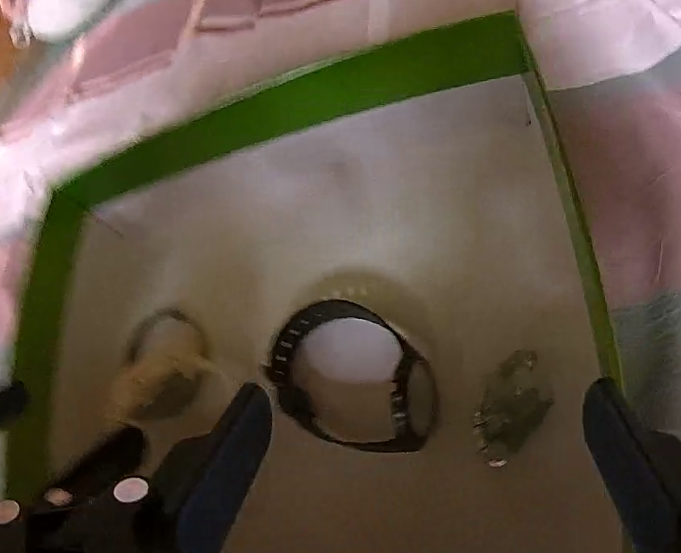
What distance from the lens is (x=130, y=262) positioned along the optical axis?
0.308 meters

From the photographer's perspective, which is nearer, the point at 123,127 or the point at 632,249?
the point at 632,249

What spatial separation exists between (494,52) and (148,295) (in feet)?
0.765

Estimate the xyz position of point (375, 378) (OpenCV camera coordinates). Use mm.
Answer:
(14, 43, 208)

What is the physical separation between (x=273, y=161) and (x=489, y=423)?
6.45 inches

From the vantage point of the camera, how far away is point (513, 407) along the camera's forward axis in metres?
0.169

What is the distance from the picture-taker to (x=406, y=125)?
0.738 ft

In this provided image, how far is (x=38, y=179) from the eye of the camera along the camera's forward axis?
0.437 m

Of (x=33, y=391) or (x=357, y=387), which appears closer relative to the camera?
(x=357, y=387)

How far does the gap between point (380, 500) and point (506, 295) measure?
99mm

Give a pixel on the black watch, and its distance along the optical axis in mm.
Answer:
(357, 391), 210 mm

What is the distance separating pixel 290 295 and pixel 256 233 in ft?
0.148

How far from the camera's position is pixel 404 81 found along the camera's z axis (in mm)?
201

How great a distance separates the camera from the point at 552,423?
16.8 centimetres

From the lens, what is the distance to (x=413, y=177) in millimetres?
237

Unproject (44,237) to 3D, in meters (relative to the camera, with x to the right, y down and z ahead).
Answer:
(-0.178, -0.021, 0.257)

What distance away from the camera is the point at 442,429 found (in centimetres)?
18.7

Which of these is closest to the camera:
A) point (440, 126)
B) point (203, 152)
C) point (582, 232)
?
point (582, 232)
